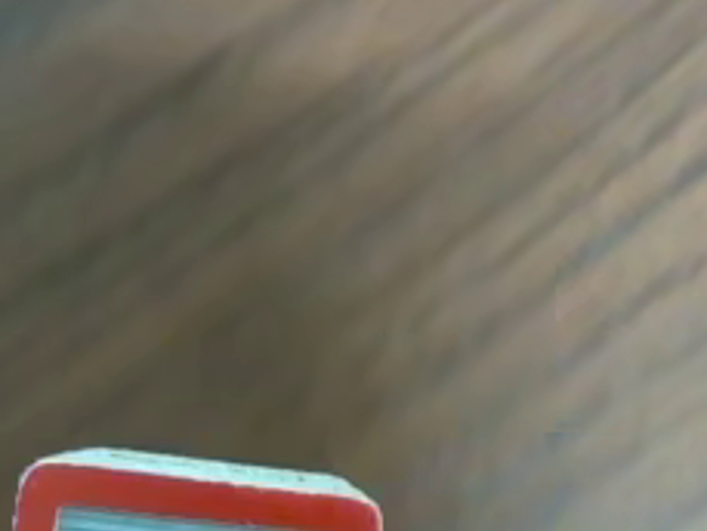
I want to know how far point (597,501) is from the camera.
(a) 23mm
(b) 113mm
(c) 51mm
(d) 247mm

(b) 113mm

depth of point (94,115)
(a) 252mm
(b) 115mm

(b) 115mm

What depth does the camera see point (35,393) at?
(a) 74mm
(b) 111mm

(b) 111mm

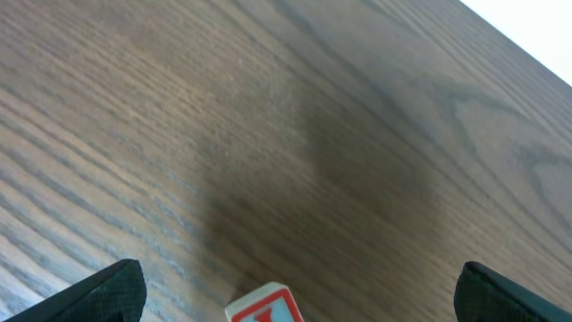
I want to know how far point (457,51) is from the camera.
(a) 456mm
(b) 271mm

(b) 271mm

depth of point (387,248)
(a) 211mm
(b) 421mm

(a) 211mm

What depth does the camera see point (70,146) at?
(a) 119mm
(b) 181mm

(b) 181mm

